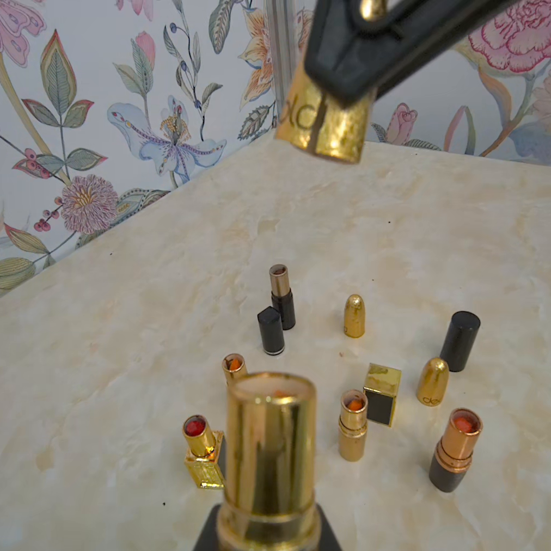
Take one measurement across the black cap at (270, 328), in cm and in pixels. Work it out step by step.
Physical size ≈ 4.3 cm
Opposite edges: (266, 307), (276, 354)
Size in pixels = sqrt((276 - 266)^2 + (354 - 307)^2) = 48 px
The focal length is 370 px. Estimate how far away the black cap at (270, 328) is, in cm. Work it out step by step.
Depth = focal length * physical size / size in pixels = 370 * 4.3 / 48 = 33.1 cm
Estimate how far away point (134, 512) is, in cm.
26.2
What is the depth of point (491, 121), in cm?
59.0
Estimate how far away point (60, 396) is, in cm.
34.5
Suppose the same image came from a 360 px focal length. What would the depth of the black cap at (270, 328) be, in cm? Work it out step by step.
Depth = focal length * physical size / size in pixels = 360 * 4.3 / 48 = 32.2 cm
